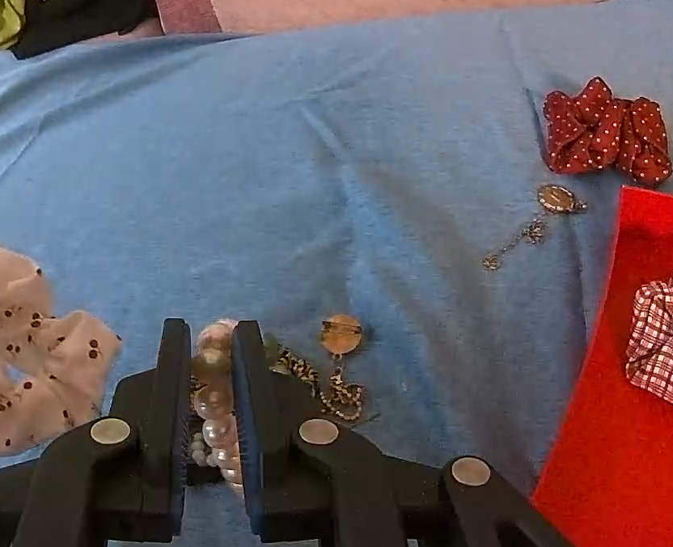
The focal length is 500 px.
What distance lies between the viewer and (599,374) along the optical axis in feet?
0.677

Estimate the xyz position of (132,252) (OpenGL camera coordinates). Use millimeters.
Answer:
(-135, 12, -311)

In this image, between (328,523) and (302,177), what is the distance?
10.99 inches

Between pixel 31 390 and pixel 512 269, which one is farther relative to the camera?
pixel 512 269

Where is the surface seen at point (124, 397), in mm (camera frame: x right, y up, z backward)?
(-40, -25, -89)

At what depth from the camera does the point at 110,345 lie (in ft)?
0.616

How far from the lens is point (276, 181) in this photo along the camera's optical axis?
1.097 feet

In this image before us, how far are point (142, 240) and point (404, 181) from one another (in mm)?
179

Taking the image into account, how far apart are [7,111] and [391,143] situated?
18.18 inches

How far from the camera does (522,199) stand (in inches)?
11.37

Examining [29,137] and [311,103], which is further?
[29,137]

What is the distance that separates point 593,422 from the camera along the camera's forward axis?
0.632 ft

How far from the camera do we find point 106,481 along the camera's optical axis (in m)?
0.071

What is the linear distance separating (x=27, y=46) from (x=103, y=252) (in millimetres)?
500

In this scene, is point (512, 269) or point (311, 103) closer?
point (512, 269)

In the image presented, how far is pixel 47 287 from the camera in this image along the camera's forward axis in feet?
0.603

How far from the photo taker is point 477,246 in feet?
0.898

